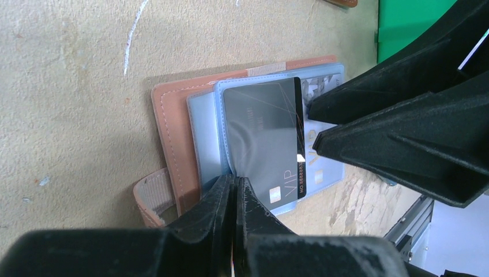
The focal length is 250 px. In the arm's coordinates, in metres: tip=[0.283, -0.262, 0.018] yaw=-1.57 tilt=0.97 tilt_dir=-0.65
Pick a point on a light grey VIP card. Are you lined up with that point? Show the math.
Light grey VIP card: pixel (262, 105)
Going straight down, the gripper lands at: (225, 178)
Offset right in the image ~ 0.015 m
Offset up in the image ~ 0.045 m
Image right, in the arm's axes = (cos(yaw), sin(yaw)) = (cos(-1.57), sin(-1.57)) = (0.001, -1.000)
Image up, in the arm's axes = (-sin(yaw), cos(yaw)) = (1.000, 0.001)
Move = offset right * image right + offset up * image up = 0.015 * (0.001, -1.000) + 0.045 * (1.000, 0.001) = (0.045, -0.015) m
Target = tip + move = (0.283, -0.262) + (0.045, -0.015) = (0.328, -0.277) m
Length of the move = sqrt(0.045**2 + (-0.015)**2) = 0.047 m
Lined up (within 0.02 m)? 0.047 >= 0.02, so no
